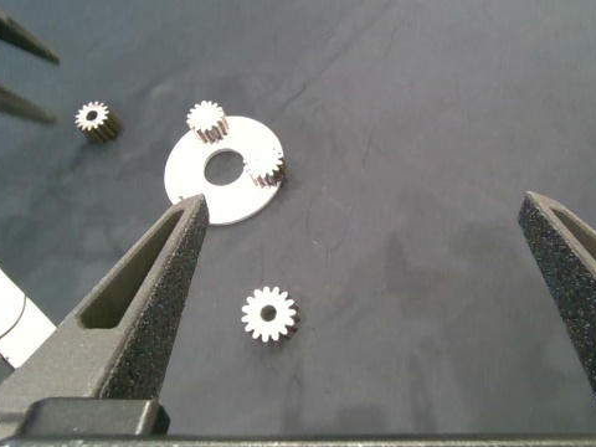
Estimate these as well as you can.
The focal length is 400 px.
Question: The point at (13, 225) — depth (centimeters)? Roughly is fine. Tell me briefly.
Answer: The point at (13, 225) appears at a camera distance of 49 centimeters.

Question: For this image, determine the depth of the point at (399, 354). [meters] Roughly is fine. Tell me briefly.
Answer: Measured from the camera, the point at (399, 354) is 0.37 meters away.

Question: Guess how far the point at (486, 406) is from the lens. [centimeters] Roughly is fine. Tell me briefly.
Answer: Relative to the camera, the point at (486, 406) sits at a depth of 35 centimeters.

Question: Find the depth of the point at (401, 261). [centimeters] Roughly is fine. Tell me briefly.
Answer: The distance between the lens and the point at (401, 261) is 41 centimeters.

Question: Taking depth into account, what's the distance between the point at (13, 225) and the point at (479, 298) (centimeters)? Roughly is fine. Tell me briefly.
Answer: The point at (479, 298) lies at a distance from the point at (13, 225) of about 53 centimeters.

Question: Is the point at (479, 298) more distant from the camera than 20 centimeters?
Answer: Yep

